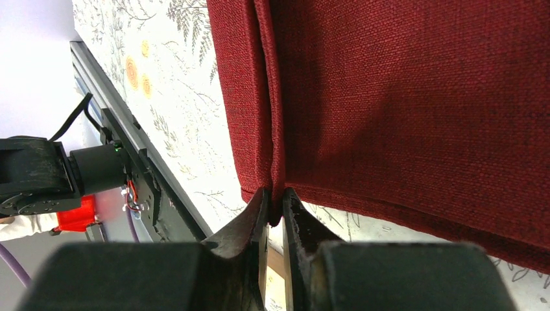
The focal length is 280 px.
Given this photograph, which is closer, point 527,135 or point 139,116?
point 527,135

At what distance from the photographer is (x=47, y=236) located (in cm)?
84.1

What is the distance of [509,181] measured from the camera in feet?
0.297

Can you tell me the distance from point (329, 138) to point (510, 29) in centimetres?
7.7

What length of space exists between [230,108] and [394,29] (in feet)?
0.318

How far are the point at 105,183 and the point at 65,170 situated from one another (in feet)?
0.157

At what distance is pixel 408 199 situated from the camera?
116mm

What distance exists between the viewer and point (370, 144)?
125mm

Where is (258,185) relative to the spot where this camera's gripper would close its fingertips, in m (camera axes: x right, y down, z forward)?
(-0.009, -0.004, 0.000)

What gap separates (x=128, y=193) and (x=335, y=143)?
1.252ft

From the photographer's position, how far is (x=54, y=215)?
27.38 inches

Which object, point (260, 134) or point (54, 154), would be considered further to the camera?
point (54, 154)

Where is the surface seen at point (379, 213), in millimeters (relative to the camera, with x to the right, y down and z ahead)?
(46, 25, 127)

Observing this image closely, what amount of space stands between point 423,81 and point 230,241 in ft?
0.288

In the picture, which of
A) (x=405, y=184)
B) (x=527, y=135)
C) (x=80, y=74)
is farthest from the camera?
(x=80, y=74)

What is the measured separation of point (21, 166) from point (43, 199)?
0.043 metres

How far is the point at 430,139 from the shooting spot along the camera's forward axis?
0.345 feet

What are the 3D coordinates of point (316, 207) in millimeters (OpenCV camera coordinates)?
(22, 28, 160)

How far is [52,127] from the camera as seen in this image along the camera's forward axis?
0.601 m

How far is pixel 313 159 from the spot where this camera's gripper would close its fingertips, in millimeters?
27

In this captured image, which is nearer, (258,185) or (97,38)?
(258,185)

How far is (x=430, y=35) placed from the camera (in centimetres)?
9.7

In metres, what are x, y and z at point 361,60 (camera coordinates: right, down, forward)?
(0.036, -0.042, 0.119)

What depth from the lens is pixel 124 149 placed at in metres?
0.379

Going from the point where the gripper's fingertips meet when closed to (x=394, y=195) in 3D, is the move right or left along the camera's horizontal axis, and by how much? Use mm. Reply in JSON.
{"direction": "right", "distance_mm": 51}

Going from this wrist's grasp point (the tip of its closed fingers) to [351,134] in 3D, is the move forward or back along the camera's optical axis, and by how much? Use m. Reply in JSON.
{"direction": "back", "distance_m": 0.019}

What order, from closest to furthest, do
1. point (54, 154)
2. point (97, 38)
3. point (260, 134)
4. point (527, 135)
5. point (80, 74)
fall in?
point (527, 135) < point (260, 134) < point (54, 154) < point (97, 38) < point (80, 74)
